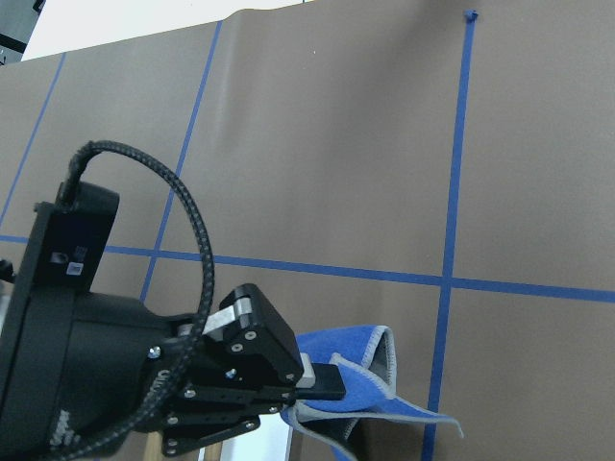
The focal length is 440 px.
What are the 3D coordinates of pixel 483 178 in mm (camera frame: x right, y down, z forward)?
(182, -53, 463)

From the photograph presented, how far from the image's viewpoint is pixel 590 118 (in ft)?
1.437

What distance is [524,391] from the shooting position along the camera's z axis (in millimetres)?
387

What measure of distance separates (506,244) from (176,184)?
1.116 feet

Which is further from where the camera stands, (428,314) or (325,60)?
(325,60)

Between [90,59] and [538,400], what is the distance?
0.913 m

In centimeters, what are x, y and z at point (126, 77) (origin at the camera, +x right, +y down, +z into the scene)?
(-32.3, -26.9, 78.7)

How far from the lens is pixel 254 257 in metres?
0.551

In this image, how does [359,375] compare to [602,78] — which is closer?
[359,375]

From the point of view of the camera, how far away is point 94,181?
0.729 m

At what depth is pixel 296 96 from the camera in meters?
0.608

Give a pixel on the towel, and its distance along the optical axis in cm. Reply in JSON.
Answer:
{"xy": [370, 389], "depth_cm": 29.9}

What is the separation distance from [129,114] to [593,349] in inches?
28.42

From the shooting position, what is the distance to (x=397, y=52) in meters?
0.561

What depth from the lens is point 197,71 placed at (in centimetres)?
71.0

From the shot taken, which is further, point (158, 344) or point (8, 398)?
point (158, 344)

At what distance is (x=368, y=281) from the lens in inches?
18.84

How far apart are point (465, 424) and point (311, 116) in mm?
398
